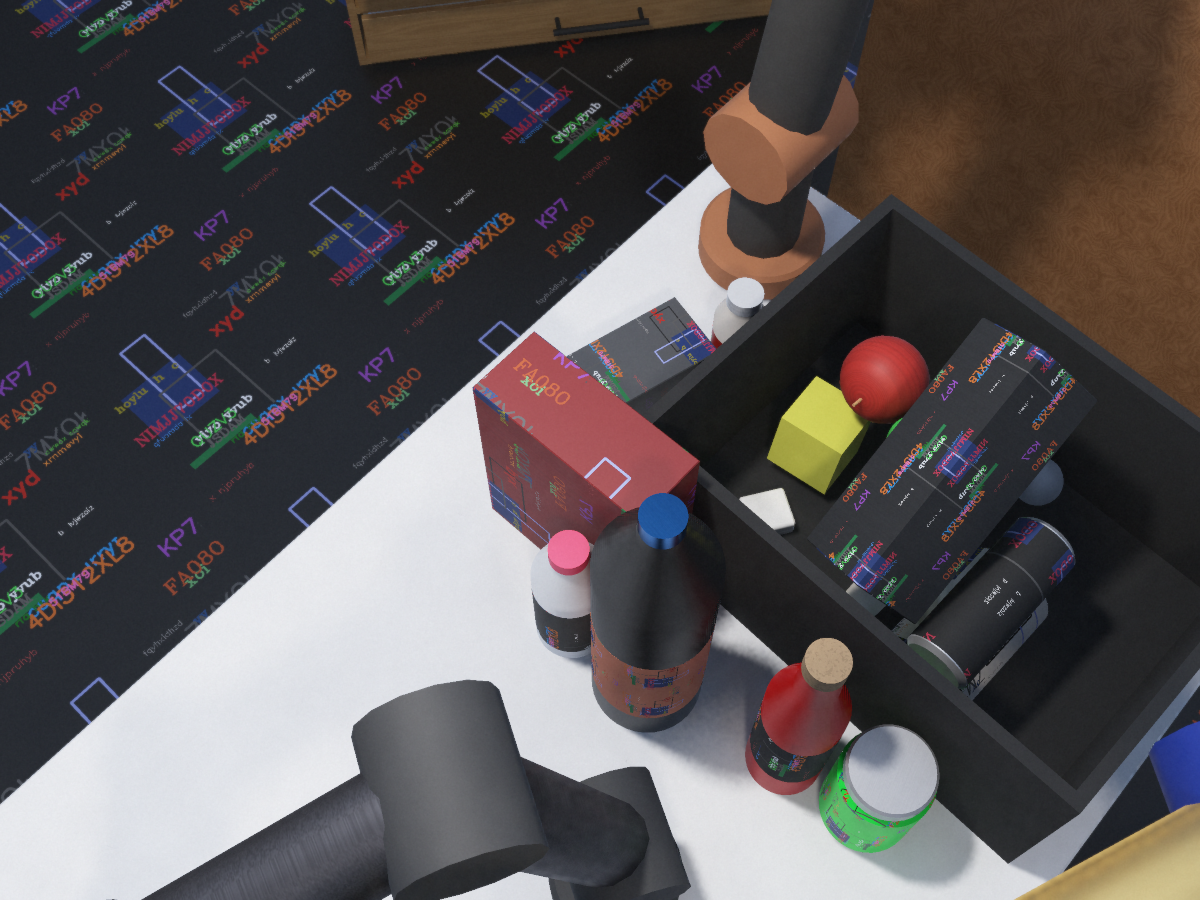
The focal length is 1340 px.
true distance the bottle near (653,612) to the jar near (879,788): 22.0 cm
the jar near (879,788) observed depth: 91.9 cm
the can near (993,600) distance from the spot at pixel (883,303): 32.3 cm
